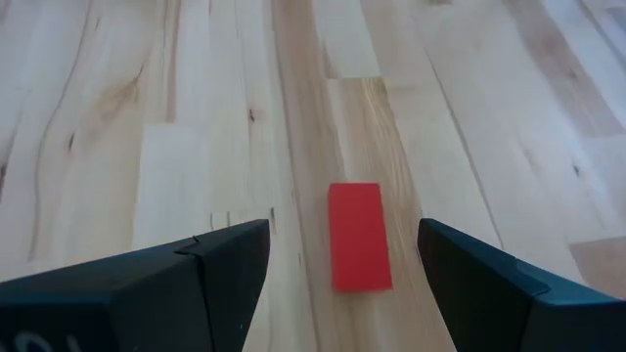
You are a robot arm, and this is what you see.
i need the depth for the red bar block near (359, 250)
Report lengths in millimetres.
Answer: about 173 mm
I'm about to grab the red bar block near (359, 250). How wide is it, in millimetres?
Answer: about 31 mm
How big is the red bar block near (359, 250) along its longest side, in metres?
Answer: about 0.060 m
